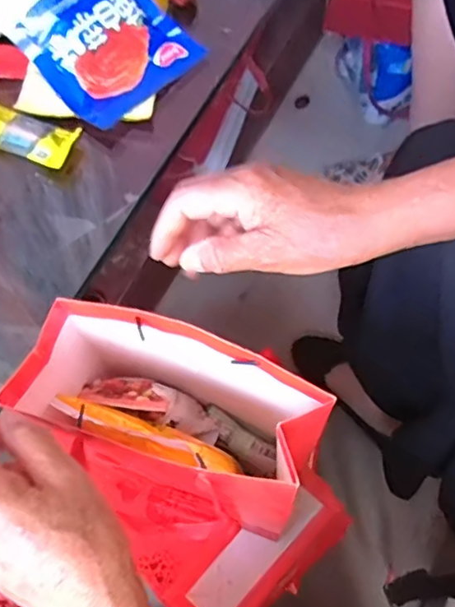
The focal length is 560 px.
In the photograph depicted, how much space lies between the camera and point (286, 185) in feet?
1.109

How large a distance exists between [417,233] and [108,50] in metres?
0.289

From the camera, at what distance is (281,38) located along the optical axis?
114.1 centimetres

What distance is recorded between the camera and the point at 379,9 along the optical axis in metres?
0.952

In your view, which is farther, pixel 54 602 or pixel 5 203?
pixel 5 203

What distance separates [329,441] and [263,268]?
1.584 feet

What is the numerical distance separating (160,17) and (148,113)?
9.3 centimetres

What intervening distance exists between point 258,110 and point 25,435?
2.354 feet

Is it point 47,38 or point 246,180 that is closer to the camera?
point 246,180

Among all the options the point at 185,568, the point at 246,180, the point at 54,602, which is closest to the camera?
the point at 54,602

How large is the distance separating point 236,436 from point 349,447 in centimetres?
34.2

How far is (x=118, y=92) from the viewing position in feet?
1.571

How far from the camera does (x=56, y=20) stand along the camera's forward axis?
461mm

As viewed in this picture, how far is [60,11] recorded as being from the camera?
0.463 metres

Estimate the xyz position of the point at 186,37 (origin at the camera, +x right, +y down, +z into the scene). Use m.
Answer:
(-0.033, -0.210, 0.503)

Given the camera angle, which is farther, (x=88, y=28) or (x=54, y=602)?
(x=88, y=28)

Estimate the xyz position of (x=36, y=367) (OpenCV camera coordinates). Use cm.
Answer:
(-12.1, 4.2, 35.7)

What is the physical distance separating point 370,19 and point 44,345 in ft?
2.742

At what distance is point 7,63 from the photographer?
0.507 m

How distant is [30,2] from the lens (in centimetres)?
46.0

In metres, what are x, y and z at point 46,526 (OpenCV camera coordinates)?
(-0.083, 0.103, 0.244)

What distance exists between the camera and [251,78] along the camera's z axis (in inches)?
34.52

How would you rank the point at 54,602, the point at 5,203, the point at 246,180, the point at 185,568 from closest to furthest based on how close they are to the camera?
the point at 54,602 < the point at 246,180 < the point at 185,568 < the point at 5,203
